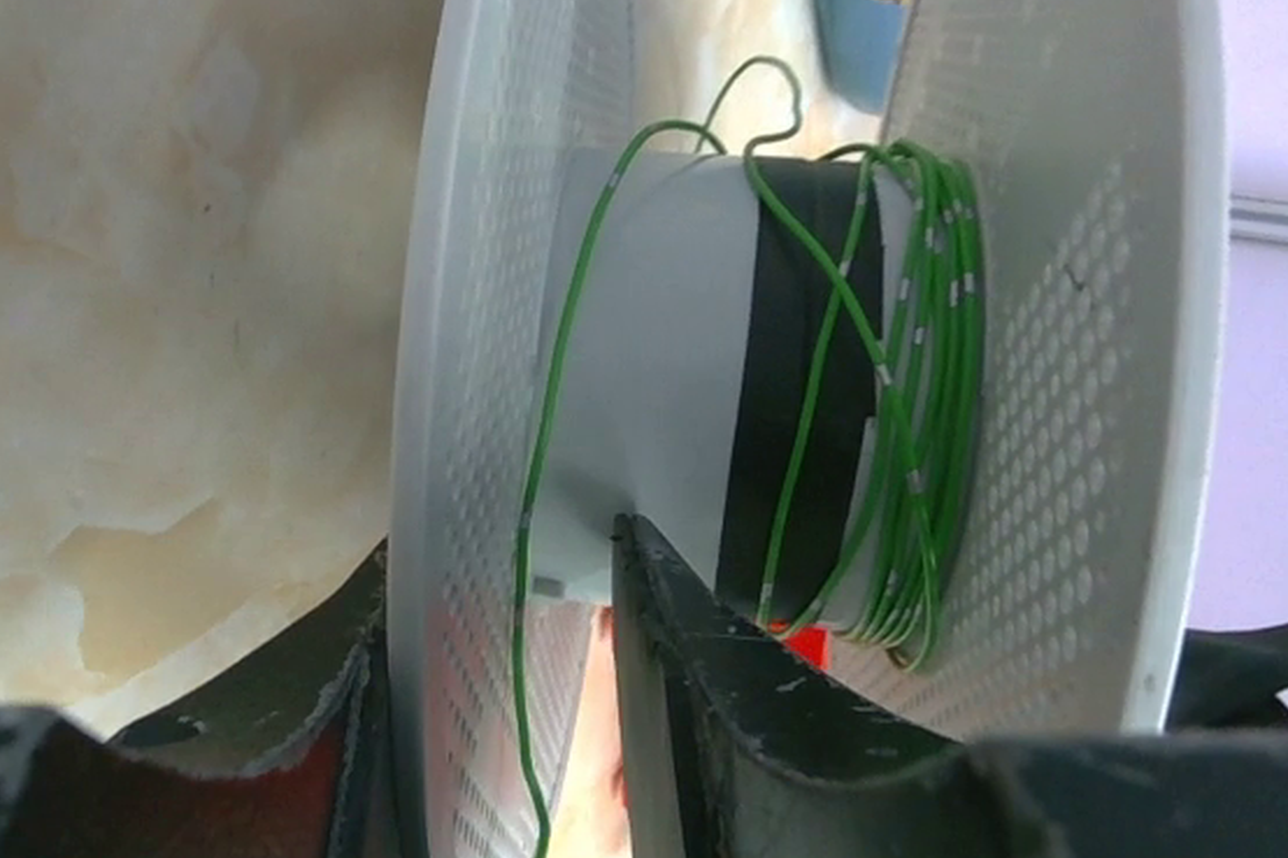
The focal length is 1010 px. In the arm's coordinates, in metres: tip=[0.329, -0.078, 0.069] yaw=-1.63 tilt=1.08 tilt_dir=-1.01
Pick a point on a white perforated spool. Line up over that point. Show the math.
White perforated spool: at (1063, 47)
Spot straight below the gripper: (528, 539)
Offset right in the picture: about 0.031 m
Offset up in the picture: about 0.069 m
Picture right, in the arm's axes = (cos(yaw), sin(yaw)) = (cos(-1.63), sin(-1.63)) = (-0.059, -0.998)
Picture up, in the arm's axes = (-sin(yaw), cos(yaw)) = (0.998, -0.059)
Move = offset right * picture right + offset up * picture up = 0.031 * (-0.059, -0.998) + 0.069 * (0.998, -0.059) = (0.067, -0.035) m
Target = tip + move = (0.329, -0.078) + (0.067, -0.035) = (0.396, -0.113) m
Length of the move = sqrt(0.067^2 + (-0.035)^2) = 0.076 m
Lined up before moving (within 0.02 m)? 0.076 >= 0.02, so no
